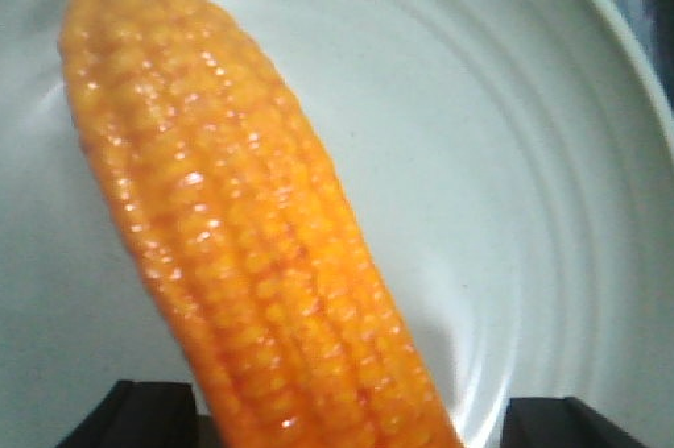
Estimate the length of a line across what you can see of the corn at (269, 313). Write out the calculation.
True size ≈ 3.4 cm
Edges: (185, 352), (374, 265)
Apparent size = √((374 − 185)² + (352 − 265)²) = 208 px
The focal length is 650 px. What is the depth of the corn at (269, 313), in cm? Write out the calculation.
Distance = focal length × true size / apparent size = 650 × 3.4 / 208 = 10.6 cm
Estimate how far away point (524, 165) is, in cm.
14.7
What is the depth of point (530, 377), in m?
0.149
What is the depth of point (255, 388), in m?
0.100
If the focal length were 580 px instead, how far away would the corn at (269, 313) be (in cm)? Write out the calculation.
Distance = focal length × true size / apparent size = 580 × 3.4 / 208 = 9.5 cm
